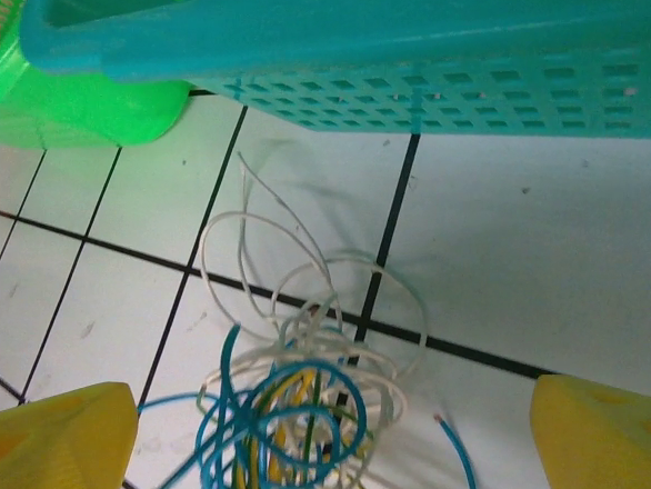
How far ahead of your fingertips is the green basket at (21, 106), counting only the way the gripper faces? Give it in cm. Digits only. 12.6
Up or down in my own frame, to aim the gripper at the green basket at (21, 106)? up
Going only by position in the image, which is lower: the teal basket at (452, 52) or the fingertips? the fingertips
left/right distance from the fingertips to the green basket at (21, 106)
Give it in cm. 13.2 to the left
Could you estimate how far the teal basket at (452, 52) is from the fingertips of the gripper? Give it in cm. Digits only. 7.1
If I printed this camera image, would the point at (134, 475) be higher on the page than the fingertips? no
